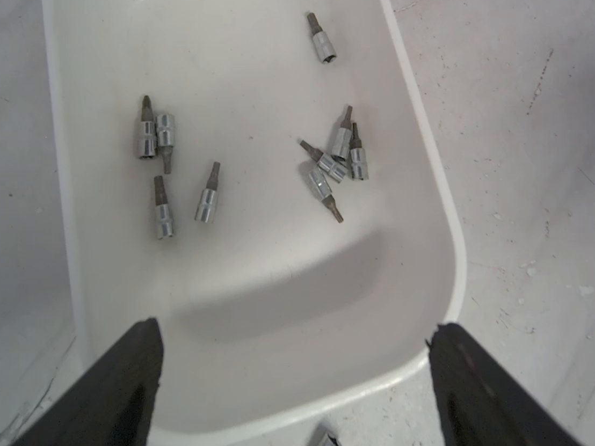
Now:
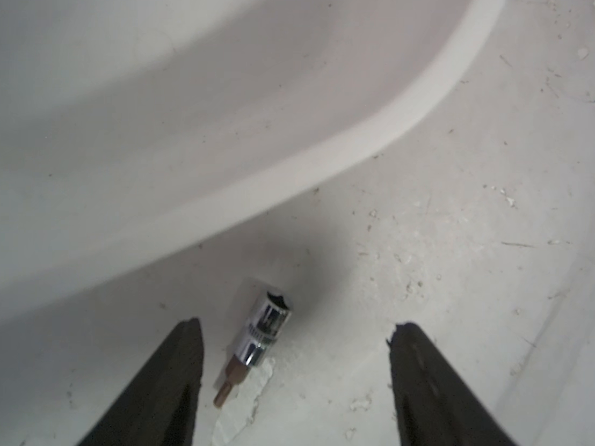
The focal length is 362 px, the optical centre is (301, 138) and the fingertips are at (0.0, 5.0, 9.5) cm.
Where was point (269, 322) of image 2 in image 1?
out of view
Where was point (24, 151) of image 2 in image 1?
[204, 324]
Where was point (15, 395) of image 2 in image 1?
out of view
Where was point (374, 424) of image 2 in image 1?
out of view
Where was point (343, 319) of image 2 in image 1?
out of view
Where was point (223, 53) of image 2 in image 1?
[317, 281]
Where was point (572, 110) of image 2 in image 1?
[516, 337]
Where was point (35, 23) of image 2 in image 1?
[224, 253]
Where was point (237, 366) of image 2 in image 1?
out of view
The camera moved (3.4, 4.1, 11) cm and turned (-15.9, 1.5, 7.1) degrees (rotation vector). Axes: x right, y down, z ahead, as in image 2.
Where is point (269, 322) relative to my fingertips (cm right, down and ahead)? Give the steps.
In image 1: out of view, so can't triangulate
Depth by eye ≈ 11.3 cm
Right of the camera ≈ -1.0 cm
Down from the camera ≈ 5.4 cm
Offset = (right, down, depth) − fingertips = (-1.0, 5.4, 11.3) − (0.0, 5.0, 9.5) = (-1.0, 0.4, 1.8) cm
Between the fingers? maybe
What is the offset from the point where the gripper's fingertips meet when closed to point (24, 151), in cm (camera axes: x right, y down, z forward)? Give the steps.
In image 1: (204, 324)
Lens distortion: small
Without the rotation = (204, 324) rotated by (15.9, -1.5, -7.1) degrees = (219, 221)
Disparity in x = 219 − 24 = 195 px
Pixels from centre = 219 − 301 = -82 px
Depth = (focal length × move right − pixels from centre × move ahead) ÷ disparity = (362 × 3.4 − (-82) × 11) ÷ 195 = (1230.8 − (-902)) ÷ 195 = 2132.8 ÷ 195 = 10.9 cm
Right of the camera = (x − centre x) × depth ÷ focal length = (24 − 301) × 10.9 ÷ 362 = -8.3 cm
Down from the camera = (y − centre y) × depth ÷ focal length = (151 − 138) × 10.9 ÷ 362 = 0.4 cm
Offset = (right, down, depth) − fingertips = (-8.3, 0.4, 10.9) − (0.0, 5.0, 9.5) = (-8.3, -4.6, 1.4) cm
Between the fingers? no
